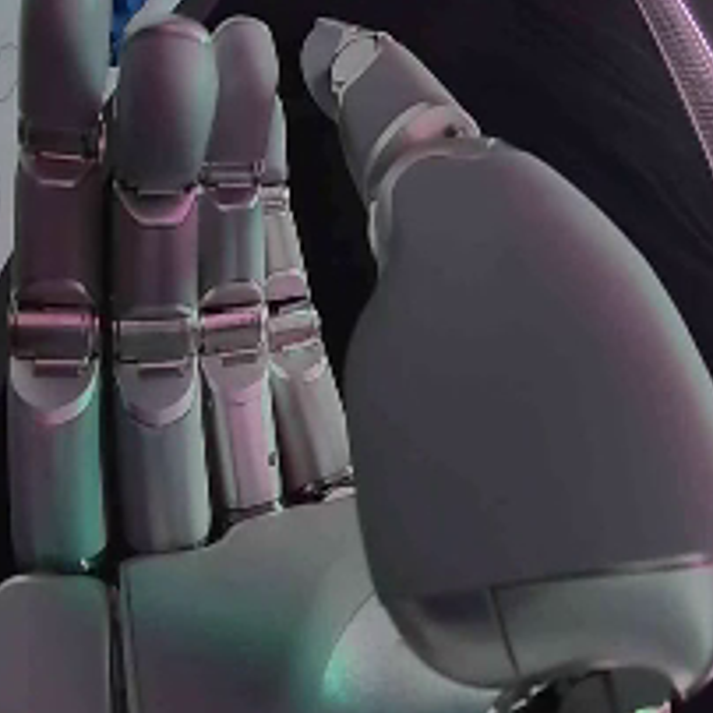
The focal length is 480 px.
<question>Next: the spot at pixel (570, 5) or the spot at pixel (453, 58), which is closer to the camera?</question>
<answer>spot at pixel (453, 58)</answer>
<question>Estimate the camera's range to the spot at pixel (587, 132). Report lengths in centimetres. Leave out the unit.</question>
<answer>147</answer>
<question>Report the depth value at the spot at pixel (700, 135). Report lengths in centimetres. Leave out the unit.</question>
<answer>182</answer>
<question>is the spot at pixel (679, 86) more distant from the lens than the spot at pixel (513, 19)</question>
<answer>Yep</answer>
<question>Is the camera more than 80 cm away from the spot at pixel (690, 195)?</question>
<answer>Yep</answer>
